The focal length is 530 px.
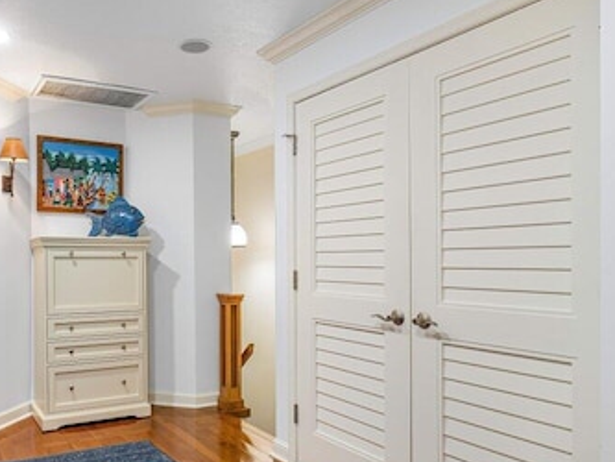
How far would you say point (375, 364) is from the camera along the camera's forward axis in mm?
2468

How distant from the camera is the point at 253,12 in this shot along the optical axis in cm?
268

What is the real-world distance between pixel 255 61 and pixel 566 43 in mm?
1848

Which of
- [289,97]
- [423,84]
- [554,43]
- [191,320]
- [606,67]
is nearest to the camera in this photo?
[606,67]

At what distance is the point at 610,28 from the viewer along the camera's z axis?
1301 millimetres

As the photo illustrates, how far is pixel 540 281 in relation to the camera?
1956mm

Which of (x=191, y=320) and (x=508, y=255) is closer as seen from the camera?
(x=508, y=255)

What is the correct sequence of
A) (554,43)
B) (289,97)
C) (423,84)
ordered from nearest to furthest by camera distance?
(554,43), (423,84), (289,97)

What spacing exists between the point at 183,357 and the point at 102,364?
70cm

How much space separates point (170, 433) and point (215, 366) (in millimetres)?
844

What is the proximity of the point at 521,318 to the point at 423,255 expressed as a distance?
0.45 metres

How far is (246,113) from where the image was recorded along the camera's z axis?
177 inches

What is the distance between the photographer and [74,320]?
337cm

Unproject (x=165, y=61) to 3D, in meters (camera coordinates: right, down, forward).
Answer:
(-0.88, -1.03, 3.22)

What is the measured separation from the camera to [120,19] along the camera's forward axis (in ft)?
8.61

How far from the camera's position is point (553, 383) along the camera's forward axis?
6.25 ft

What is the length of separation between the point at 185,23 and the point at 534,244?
192cm

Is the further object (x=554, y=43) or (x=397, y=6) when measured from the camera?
(x=397, y=6)

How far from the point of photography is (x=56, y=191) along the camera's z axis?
11.9 ft

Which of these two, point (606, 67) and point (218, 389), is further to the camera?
point (218, 389)

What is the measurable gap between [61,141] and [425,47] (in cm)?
261

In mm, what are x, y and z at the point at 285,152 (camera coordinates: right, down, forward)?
(-141, -420, 2970)

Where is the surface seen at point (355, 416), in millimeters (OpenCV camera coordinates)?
(210, 877, 2545)
